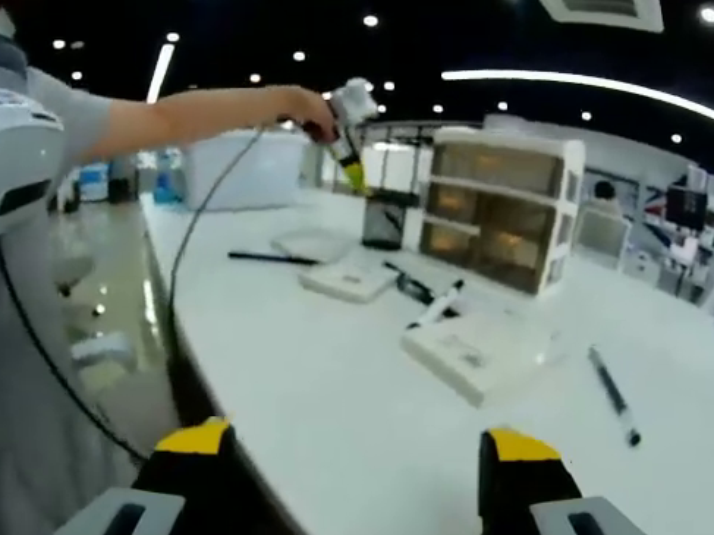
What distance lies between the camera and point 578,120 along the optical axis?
388.0 centimetres

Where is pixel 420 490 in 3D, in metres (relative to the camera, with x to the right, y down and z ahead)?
(0.030, 0.107, 0.119)

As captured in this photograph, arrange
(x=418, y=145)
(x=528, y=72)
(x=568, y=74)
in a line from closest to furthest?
(x=568, y=74), (x=528, y=72), (x=418, y=145)

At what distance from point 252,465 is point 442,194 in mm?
465

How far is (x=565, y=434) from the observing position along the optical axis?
5.89 inches

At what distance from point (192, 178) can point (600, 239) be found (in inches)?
98.69

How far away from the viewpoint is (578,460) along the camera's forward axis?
0.126 meters

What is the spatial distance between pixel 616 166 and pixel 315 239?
18.496ft

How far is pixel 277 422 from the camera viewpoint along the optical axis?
155 millimetres

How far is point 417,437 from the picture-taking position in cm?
15.4

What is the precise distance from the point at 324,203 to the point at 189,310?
3.374 ft

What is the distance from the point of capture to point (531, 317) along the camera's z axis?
1.100ft

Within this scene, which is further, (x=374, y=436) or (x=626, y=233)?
(x=626, y=233)

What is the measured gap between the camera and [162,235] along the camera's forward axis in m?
0.529

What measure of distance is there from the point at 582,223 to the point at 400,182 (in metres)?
4.475

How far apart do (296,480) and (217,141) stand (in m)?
0.875

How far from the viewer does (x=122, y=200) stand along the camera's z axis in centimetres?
499.5

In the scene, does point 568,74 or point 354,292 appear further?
point 568,74

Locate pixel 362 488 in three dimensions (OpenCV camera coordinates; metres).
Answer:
(0.002, 0.104, 0.119)

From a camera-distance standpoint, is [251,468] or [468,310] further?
[468,310]

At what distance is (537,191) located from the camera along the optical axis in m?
0.366

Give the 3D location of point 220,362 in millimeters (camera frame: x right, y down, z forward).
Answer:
(-98, 67, 200)

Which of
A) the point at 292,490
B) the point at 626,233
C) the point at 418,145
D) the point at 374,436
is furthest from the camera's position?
the point at 418,145
